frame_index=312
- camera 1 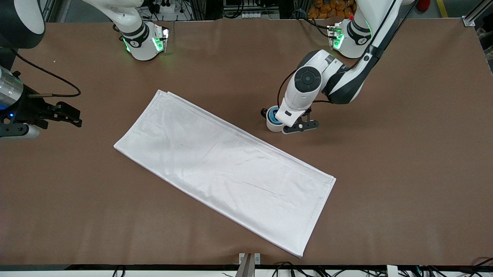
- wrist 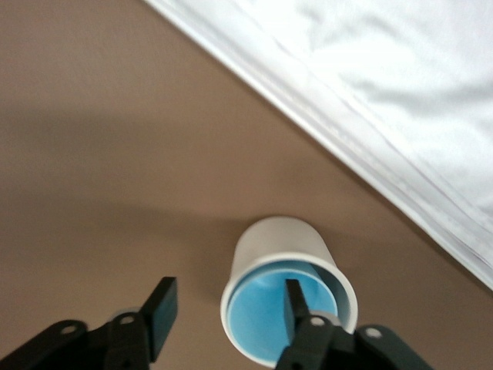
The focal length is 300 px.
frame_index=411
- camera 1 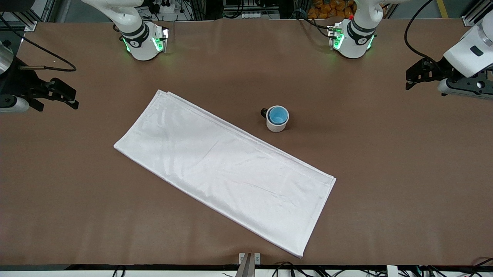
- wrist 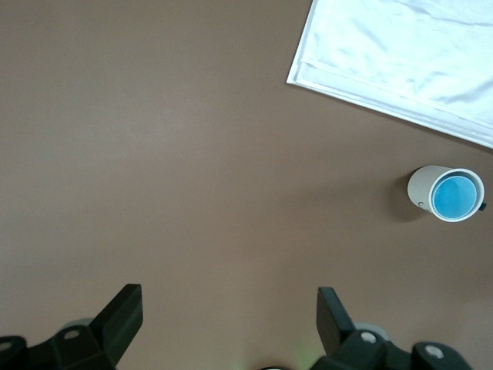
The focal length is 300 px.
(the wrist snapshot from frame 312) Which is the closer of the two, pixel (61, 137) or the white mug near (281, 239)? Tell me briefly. The white mug near (281, 239) sits closer.
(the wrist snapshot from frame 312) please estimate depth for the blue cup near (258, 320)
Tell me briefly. 23.9 centimetres.
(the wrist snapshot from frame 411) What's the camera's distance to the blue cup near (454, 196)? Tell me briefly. It's roughly 54.9 centimetres from the lens.
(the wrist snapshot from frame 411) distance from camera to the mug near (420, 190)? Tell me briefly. It's roughly 55.2 centimetres from the lens.
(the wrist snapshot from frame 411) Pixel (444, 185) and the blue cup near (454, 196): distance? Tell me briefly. Estimated: 2.5 centimetres.
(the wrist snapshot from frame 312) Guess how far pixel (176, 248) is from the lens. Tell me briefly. Maybe 28.9 centimetres.
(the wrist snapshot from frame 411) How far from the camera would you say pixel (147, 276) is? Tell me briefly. It's 64.0 centimetres away.
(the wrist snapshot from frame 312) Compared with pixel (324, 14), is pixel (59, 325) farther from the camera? no
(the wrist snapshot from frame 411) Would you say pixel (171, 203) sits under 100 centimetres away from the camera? yes
